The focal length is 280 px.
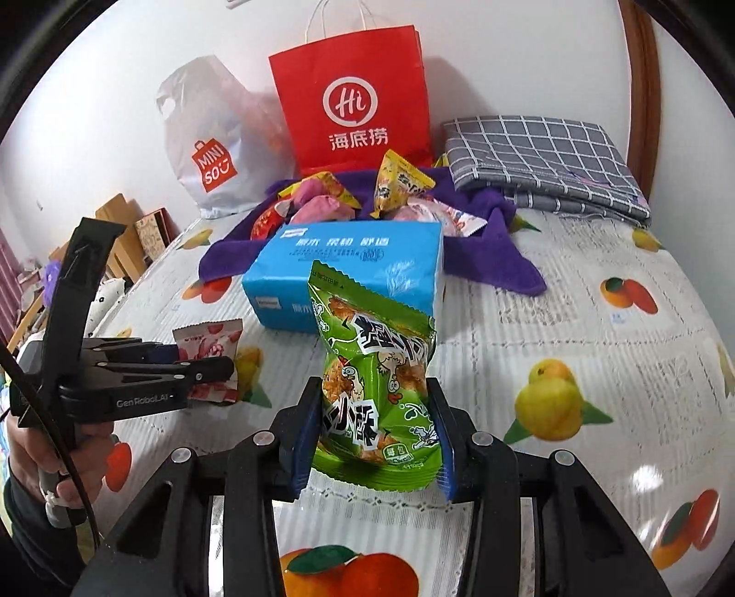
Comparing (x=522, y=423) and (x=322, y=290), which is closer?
(x=322, y=290)

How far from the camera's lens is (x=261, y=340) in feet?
0.78

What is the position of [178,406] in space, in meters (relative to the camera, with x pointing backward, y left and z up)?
(-0.127, 0.111, -0.053)

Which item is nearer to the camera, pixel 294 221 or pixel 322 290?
pixel 322 290

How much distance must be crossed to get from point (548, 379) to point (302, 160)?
47.3 centimetres

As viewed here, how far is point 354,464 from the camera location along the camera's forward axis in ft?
0.31

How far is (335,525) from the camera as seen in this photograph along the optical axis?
0.13 meters

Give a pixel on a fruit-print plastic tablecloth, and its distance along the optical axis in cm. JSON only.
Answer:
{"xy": [574, 294], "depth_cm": 21.8}

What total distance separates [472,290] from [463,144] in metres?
0.27

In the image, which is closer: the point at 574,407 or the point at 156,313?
the point at 574,407

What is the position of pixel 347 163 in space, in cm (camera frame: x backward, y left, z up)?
(-41.8, 4.2, 24.4)

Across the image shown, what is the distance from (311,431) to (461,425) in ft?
0.17

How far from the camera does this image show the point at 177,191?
63.2 cm

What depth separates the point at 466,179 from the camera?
12.42 inches

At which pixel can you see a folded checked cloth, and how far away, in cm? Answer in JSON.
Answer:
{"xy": [542, 156], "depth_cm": 34.5}

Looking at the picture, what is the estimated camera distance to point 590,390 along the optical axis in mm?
154

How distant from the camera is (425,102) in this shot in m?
0.33

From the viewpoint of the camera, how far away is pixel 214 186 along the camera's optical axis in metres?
0.43

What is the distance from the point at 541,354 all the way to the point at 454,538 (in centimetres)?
14.2
